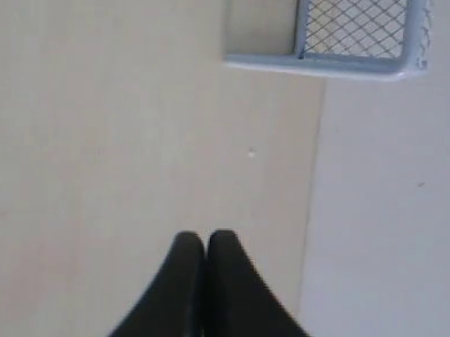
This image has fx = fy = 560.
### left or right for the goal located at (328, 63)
Right.

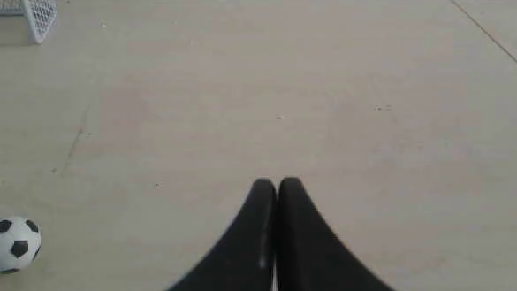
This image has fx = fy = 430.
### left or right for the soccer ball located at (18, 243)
Left.

